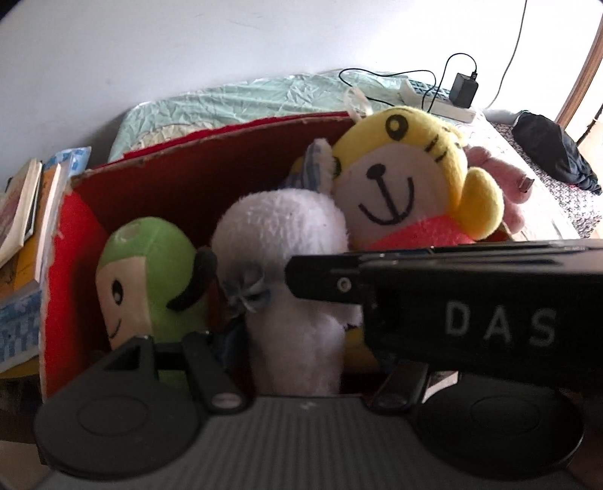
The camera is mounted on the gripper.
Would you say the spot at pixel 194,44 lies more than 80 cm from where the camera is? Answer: No
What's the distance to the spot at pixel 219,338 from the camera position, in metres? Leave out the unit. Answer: 0.108
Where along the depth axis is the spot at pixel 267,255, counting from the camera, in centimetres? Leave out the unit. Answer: 12.2
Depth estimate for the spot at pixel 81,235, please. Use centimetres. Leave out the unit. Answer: 15.5
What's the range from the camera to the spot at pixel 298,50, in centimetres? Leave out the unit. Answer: 46.4
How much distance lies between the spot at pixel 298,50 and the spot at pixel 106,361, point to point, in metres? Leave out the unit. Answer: 0.596
